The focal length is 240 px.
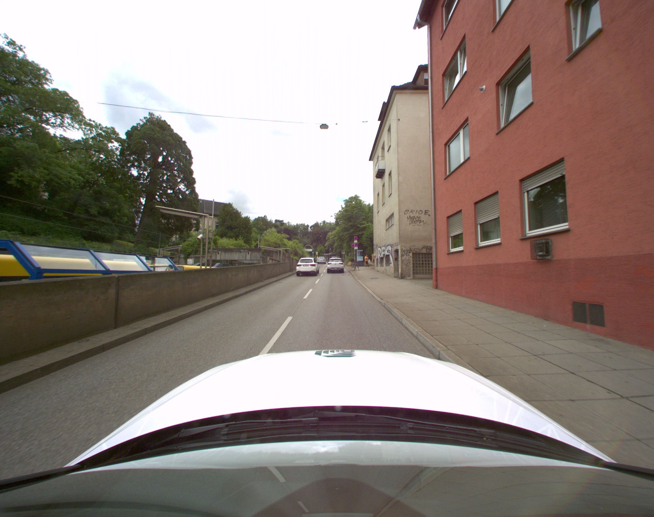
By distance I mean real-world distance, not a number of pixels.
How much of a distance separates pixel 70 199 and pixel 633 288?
232 ft

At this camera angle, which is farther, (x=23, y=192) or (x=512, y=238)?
(x=23, y=192)

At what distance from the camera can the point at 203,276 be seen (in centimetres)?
829

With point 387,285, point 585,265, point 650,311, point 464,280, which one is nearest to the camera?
point 650,311

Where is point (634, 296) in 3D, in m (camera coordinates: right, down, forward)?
(4.38, 0.57, 3.54)

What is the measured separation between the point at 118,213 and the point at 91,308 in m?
41.1

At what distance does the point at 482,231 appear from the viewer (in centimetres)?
764

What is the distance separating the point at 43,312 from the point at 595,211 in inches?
352

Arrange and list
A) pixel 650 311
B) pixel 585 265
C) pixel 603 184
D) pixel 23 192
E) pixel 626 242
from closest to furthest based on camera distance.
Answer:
pixel 650 311
pixel 626 242
pixel 603 184
pixel 585 265
pixel 23 192

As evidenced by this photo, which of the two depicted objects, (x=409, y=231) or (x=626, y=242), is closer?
(x=626, y=242)

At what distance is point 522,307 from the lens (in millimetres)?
5650

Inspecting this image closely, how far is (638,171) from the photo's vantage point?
351 cm

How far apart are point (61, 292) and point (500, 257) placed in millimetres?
9155

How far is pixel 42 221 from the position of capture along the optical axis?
26.9m

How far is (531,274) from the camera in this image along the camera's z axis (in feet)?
17.8

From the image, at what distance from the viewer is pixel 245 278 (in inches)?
481

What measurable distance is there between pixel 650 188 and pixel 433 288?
7.19 meters

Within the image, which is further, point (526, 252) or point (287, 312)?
point (287, 312)

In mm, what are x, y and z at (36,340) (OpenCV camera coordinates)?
(-4349, 1209, 3603)

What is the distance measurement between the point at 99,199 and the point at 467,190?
45.3 meters

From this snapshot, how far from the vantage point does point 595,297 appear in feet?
13.3

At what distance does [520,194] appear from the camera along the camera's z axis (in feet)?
19.1

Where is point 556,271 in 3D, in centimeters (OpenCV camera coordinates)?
(440, 28, 479)
